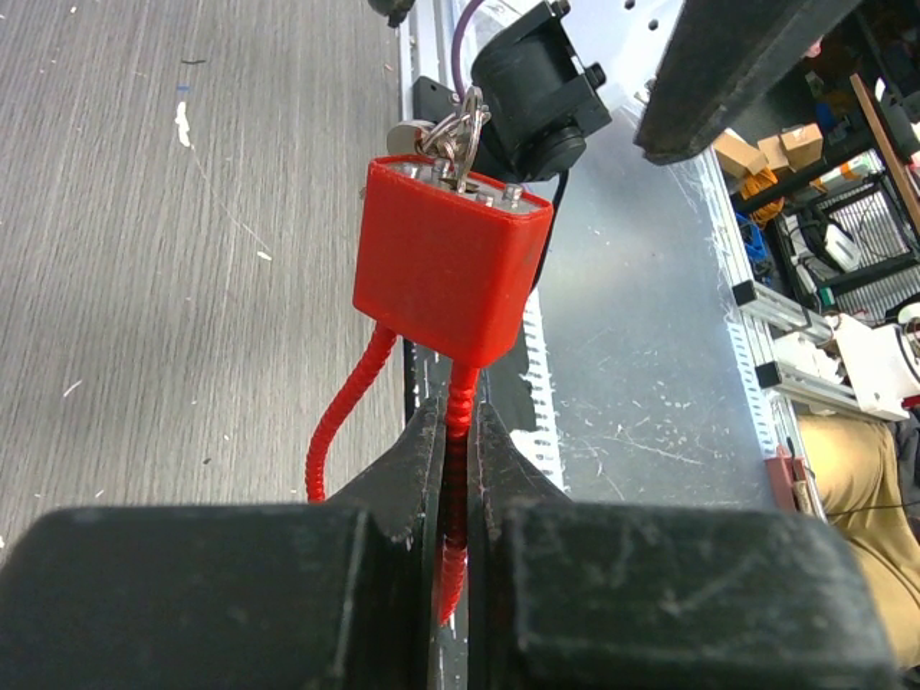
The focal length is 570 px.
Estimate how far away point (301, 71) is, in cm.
40.4
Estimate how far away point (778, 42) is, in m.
0.083
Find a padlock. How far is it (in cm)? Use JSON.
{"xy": [449, 258], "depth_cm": 9.8}
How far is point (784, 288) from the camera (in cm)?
333.6
